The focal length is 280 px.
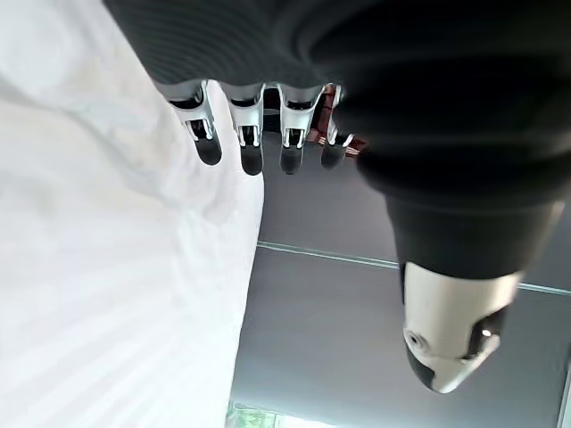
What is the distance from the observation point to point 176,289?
48.0cm

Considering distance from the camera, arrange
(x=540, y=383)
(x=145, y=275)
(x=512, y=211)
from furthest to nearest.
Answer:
(x=540, y=383) > (x=145, y=275) > (x=512, y=211)

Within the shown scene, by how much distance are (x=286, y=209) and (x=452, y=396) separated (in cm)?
118.9

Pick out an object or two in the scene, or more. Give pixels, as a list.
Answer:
- white cloth (106, 267)

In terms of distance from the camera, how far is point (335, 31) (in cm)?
5.2

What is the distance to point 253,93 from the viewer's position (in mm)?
128

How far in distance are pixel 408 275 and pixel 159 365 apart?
50.9cm

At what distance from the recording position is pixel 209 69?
0.258ft

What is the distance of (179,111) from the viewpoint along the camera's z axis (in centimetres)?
13.1

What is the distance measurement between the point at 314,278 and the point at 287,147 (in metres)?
1.26

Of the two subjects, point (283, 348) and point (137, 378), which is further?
point (283, 348)

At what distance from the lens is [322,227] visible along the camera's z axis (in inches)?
55.59

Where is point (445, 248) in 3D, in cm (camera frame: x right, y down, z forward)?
(3.8, 0.5, 7.0)

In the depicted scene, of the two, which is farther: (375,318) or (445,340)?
(375,318)

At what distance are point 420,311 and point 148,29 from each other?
0.11 metres

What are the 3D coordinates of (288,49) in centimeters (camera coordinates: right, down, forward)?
(-0.1, -3.9, 6.1)

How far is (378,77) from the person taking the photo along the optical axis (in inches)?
2.22

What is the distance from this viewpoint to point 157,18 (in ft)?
0.21
